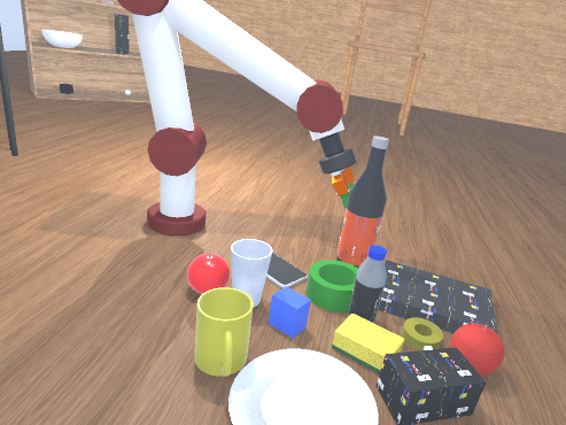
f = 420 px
1. How far apart, point to point, are the plate seen at (303, 410) and the bottle seen at (369, 285)?
a: 0.23 metres
b: 0.14 metres
a
2. Okay, the point at (347, 134) versus the sponge seen at (365, 341): which one's closer to the camera?
a: the point at (347, 134)
b: the sponge seen at (365, 341)
b
3. What's the range from the camera to the bottle seen at (369, 285)?
a: 0.70 metres
b: 0.22 metres
c: 0.39 metres
d: 1.23 metres
a
4. Estimate how far from the lens the plate seen at (303, 410) is.
a: 0.28 metres
b: 1.11 metres
c: 0.55 metres
d: 0.14 metres
c
